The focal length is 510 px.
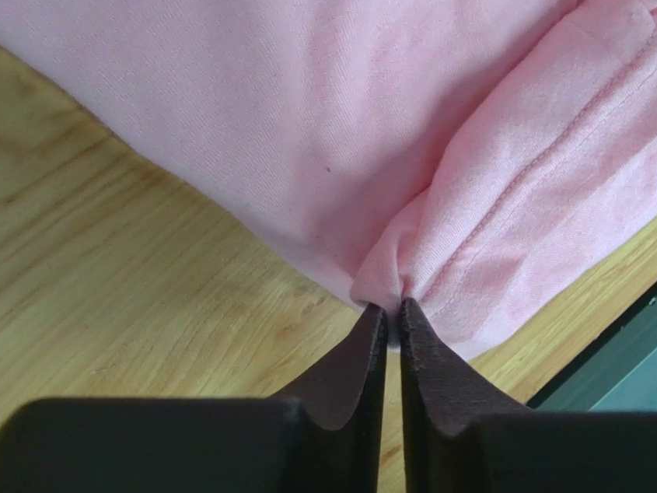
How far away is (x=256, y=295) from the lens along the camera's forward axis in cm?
16.4

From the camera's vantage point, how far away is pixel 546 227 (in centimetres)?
15.0

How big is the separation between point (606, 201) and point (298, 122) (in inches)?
5.20

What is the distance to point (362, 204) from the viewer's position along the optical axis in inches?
5.75

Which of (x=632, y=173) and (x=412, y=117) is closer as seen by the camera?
(x=412, y=117)

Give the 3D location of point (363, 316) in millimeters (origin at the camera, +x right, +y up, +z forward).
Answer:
(9, -17, 123)

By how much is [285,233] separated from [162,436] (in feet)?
0.353

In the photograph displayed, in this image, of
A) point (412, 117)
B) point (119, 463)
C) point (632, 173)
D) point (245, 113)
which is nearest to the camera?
point (119, 463)

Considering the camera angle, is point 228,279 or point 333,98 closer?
point 333,98

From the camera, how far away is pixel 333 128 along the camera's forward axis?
0.421ft

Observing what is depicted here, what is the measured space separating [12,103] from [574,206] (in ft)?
0.471

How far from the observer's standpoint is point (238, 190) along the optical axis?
0.125 metres

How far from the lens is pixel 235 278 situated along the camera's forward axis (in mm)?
156

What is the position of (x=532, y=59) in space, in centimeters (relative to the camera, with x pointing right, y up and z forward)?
(5.6, 5.1, 13.1)

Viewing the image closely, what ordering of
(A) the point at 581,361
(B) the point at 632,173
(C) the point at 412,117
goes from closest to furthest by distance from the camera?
(C) the point at 412,117, (B) the point at 632,173, (A) the point at 581,361

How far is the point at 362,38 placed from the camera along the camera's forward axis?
11.6 centimetres

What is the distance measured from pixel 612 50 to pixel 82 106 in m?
0.127

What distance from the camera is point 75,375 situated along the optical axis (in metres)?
0.152

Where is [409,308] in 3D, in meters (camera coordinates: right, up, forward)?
(0.021, -0.016, 0.129)

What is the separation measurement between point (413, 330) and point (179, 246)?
0.067 metres

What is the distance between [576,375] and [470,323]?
0.971 ft

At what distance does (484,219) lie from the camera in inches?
5.60

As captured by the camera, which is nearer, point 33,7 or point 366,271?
point 33,7
